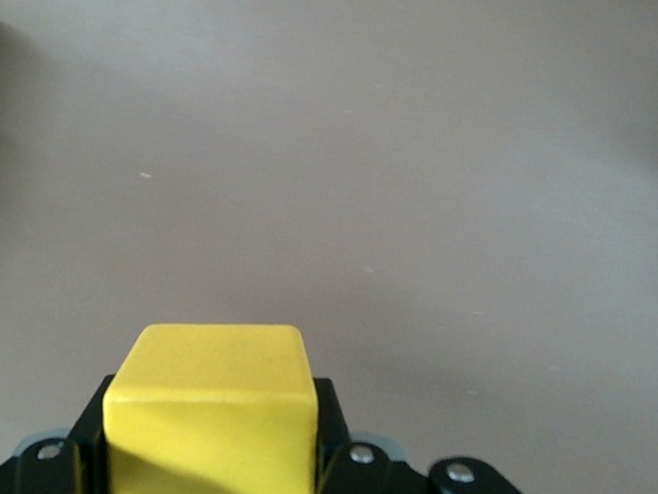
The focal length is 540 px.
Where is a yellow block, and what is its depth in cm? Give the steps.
Pixel: (213, 410)
Opposite edges: (106, 433), (315, 433)
Span in pixels = 315 − 106 = 209 px
True span ≈ 4.9 cm
Distance from the camera = focal length × true span / span in pixels = 540 × 4.9 / 209 = 12.7 cm
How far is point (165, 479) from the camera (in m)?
0.127
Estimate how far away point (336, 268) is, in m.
0.496
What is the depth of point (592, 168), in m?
0.472
